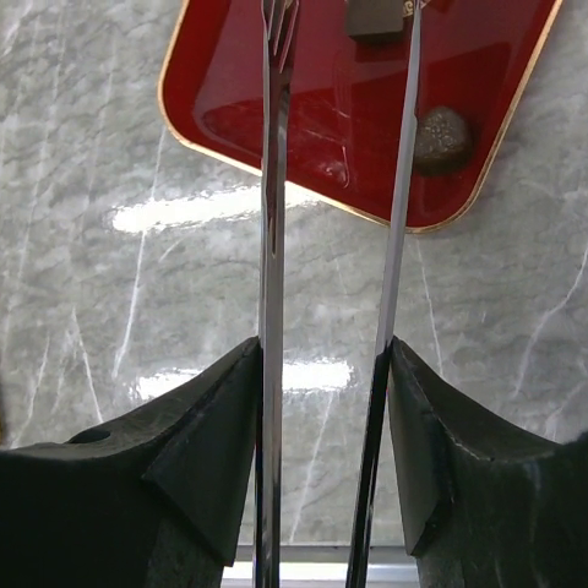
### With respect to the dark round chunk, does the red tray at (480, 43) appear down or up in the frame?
up

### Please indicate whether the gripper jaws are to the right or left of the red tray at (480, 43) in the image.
left

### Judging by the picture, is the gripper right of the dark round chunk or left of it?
left

